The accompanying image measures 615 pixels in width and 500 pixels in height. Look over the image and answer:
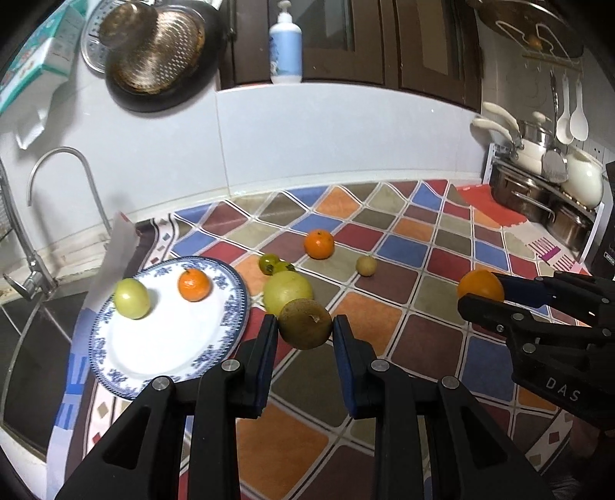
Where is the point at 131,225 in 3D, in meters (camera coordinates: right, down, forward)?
(-0.329, -0.068, 0.357)

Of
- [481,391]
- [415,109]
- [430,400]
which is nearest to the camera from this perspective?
[430,400]

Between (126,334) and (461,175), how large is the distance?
807mm

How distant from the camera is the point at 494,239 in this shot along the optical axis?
0.35 metres

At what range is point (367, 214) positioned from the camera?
1.422 ft

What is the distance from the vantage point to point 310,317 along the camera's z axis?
4.42 inches

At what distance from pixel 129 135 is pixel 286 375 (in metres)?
0.46

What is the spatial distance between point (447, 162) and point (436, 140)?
0.08 metres

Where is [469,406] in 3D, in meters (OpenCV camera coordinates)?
(0.052, 0.046, 0.050)

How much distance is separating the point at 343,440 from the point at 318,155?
1.472 feet

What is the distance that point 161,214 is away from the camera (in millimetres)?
384

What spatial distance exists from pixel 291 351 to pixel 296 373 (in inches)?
0.94

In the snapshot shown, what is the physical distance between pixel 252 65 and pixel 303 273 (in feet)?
1.38

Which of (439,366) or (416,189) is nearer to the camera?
(439,366)

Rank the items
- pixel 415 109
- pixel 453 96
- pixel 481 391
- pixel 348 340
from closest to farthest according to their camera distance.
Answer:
pixel 348 340, pixel 481 391, pixel 415 109, pixel 453 96

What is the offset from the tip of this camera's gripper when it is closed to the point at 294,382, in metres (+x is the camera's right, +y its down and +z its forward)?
(-0.009, 0.069, 0.053)

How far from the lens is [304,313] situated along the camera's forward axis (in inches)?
4.46

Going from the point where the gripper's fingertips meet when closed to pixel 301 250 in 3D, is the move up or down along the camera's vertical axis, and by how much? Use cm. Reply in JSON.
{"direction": "up", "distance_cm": 5.0}

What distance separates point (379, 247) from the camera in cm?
34.2

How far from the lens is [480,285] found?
12.8 cm

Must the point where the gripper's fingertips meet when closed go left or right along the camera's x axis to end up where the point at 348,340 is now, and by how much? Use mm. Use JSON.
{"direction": "right", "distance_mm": 19}

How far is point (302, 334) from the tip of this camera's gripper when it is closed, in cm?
2.0

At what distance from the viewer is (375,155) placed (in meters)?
0.46

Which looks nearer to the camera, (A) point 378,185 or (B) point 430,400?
(B) point 430,400

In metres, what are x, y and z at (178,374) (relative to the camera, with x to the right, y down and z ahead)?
(-0.116, 0.103, 0.177)

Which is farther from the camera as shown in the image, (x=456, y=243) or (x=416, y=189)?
(x=416, y=189)

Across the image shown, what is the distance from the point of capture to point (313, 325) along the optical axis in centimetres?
11.1
